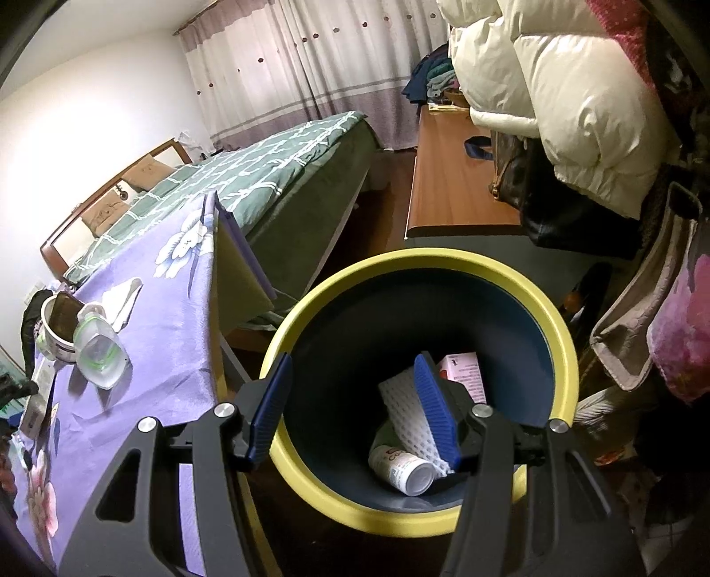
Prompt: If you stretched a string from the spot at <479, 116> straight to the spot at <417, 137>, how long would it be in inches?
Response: 98.3

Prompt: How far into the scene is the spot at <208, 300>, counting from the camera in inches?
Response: 7.7

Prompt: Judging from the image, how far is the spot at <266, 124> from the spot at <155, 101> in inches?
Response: 55.5

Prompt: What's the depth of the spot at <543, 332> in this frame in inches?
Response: 6.5

